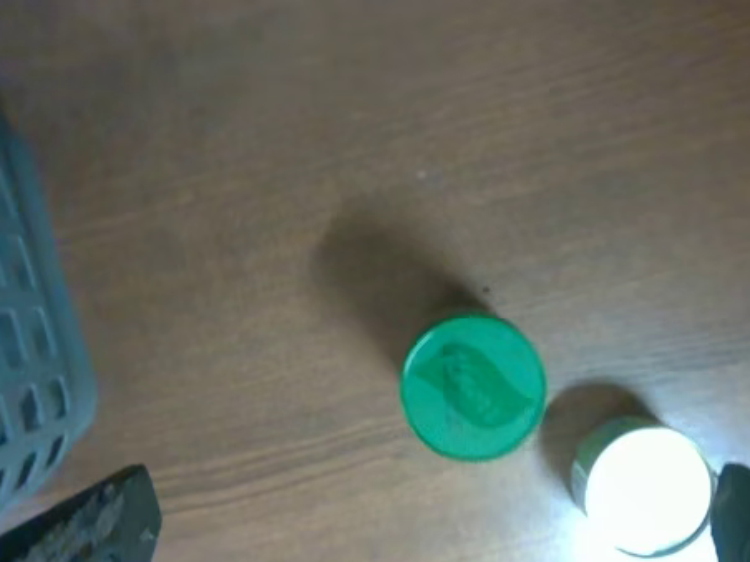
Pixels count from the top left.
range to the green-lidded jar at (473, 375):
23.8 centimeters.
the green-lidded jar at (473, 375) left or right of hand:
Right.
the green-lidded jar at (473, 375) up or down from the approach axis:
Down.
